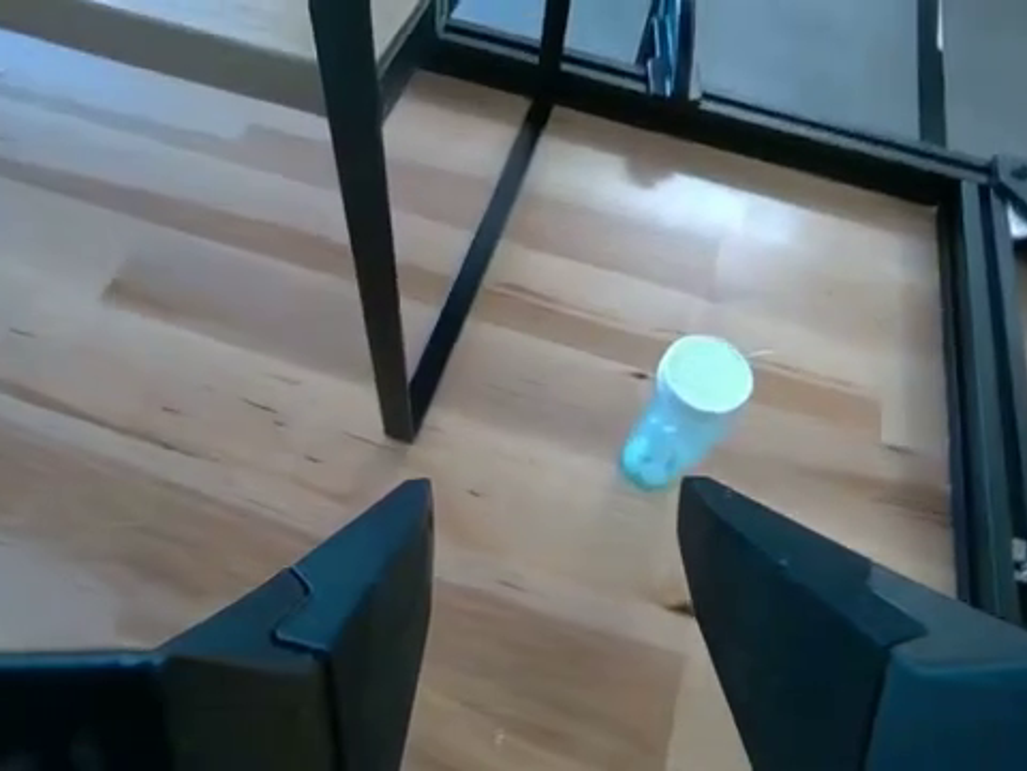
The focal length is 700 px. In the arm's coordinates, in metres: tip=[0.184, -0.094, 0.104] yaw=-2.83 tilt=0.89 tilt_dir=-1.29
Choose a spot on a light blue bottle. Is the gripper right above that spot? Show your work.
Light blue bottle: pixel (683, 407)
Where the gripper would land: (517, 649)
Offset right in the image: about 0.043 m
Offset up in the image: about 0.055 m
Image right, in the arm's axes = (cos(yaw), sin(yaw)) = (cos(-2.83), sin(-2.83)) = (-0.952, -0.307)
Image up, in the arm's axes = (-sin(yaw), cos(yaw)) = (0.307, -0.952)
Move = offset right * image right + offset up * image up = 0.043 * (-0.952, -0.307) + 0.055 * (0.307, -0.952) = (-0.024, -0.066) m
Target = tip + move = (0.184, -0.094) + (-0.024, -0.066) = (0.160, -0.160) m
Length of the move = sqrt((-0.024)^2 + (-0.066)^2) = 0.070 m
Lined up (within 0.02 m)? 0.070 >= 0.02, so no
